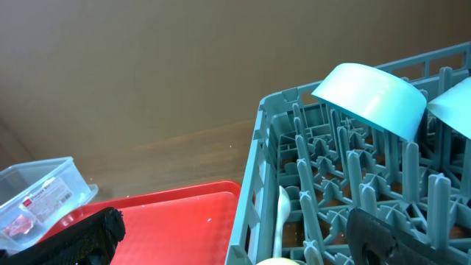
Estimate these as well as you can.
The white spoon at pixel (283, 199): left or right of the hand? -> right
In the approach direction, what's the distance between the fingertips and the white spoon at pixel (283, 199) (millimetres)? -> 171 millimetres
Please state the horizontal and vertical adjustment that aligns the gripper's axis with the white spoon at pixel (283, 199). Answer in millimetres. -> 64 millimetres right and 135 millimetres down
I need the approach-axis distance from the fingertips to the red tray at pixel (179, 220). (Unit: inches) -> 8.5 inches
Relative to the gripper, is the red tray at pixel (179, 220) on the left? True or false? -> true
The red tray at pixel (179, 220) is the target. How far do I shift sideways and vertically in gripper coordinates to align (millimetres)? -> 88 millimetres left and 218 millimetres down
